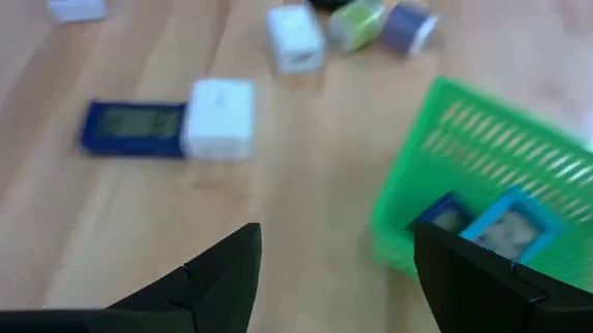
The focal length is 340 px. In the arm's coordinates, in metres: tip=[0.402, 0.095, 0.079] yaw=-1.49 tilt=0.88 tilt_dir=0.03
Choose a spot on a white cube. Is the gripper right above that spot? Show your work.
White cube: at (221, 118)
Going straight down, the gripper lands at: (321, 295)
Error right in the picture: about -0.063 m
Error up in the picture: about 0.096 m
Picture right, in the arm's axes = (cos(yaw), sin(yaw)) = (cos(-1.49), sin(-1.49)) = (0.081, -0.997)
Picture up, in the arm's axes = (-sin(yaw), cos(yaw)) = (0.997, 0.081)
Move = error right * picture right + error up * picture up = -0.063 * (0.081, -0.997) + 0.096 * (0.997, 0.081) = (0.091, 0.071) m
New position = tip + move = (0.402, 0.095) + (0.091, 0.071) = (0.493, 0.166) m
Length of the move = sqrt(0.091^2 + 0.071^2) = 0.115 m
Lined up (within 0.02 m)? 0.115 >= 0.02, so no
